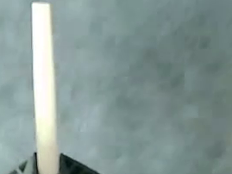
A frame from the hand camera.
distance from camera to the spot at pixel (209,3): 20.7 cm.
estimated depth of the spot at pixel (220,23): 20.9 cm.
the spot at pixel (90,103) depth value: 20.5 cm.
estimated depth of the spot at pixel (185,6): 20.6 cm.
the spot at pixel (210,165) observed depth: 21.8 cm.
the spot at pixel (206,53) z distance from camera: 21.0 cm.
